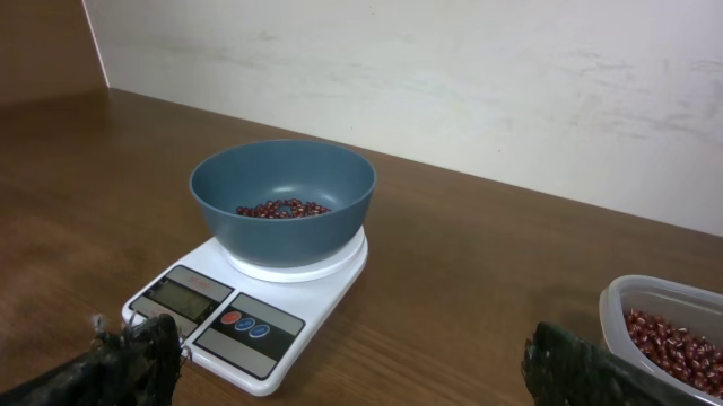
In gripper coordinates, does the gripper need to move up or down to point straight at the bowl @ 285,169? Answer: down
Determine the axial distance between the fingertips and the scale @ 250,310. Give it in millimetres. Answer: 163
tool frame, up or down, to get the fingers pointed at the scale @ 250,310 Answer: down
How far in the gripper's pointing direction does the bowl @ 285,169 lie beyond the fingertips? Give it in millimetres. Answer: 320
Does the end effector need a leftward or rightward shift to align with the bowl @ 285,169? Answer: left
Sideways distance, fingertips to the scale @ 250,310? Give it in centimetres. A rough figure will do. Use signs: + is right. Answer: -9
